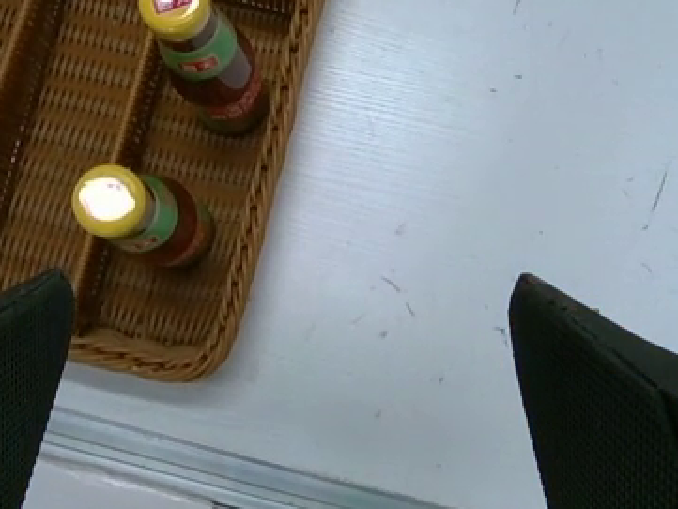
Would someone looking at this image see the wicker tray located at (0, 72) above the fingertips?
yes

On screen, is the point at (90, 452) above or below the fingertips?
below

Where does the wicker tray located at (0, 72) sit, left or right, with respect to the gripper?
left

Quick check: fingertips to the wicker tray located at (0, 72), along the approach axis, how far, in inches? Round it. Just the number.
11

